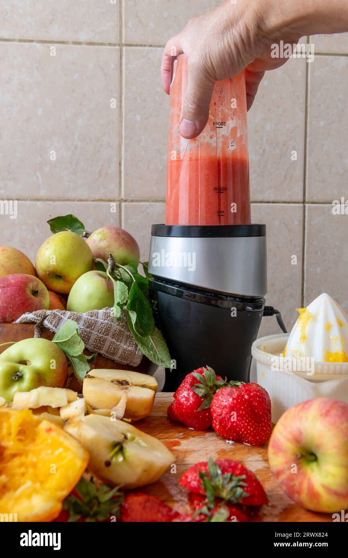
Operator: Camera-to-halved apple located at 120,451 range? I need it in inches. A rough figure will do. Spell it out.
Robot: Twenty inches.
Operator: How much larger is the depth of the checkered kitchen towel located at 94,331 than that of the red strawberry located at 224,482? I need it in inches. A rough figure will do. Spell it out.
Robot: Eight inches.
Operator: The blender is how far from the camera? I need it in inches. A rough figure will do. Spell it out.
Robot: Twenty-six inches.
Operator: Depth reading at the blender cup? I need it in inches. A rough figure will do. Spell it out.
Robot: Twenty-eight inches.
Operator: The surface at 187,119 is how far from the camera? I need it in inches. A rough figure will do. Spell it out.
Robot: Twenty-six inches.
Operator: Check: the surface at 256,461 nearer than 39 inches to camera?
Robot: Yes.
